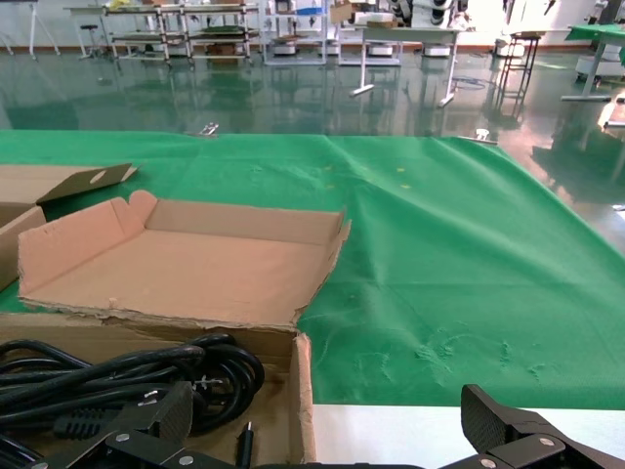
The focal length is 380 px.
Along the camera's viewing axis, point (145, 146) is 69 centimetres out.
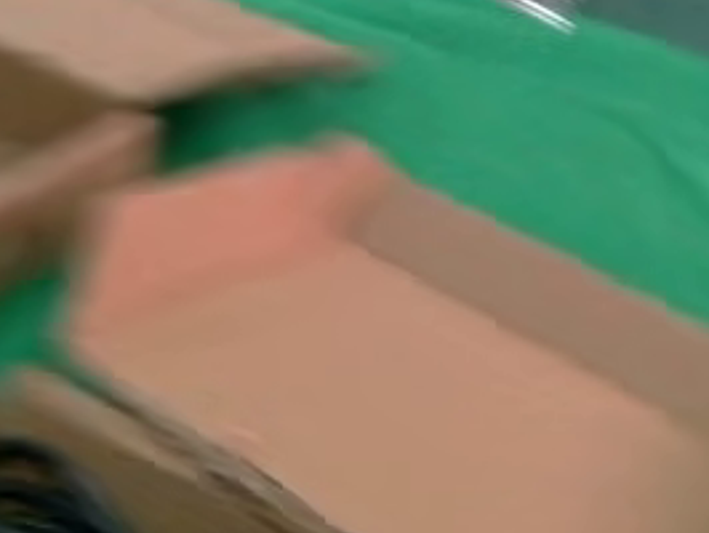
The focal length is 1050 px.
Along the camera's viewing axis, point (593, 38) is 73 centimetres out.
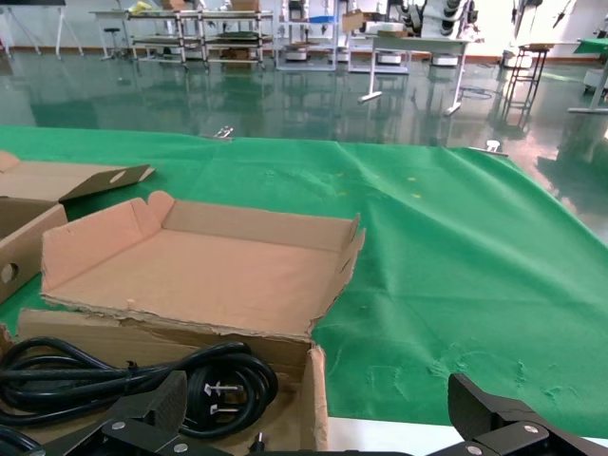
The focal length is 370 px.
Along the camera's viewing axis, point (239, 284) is 34 centimetres out.
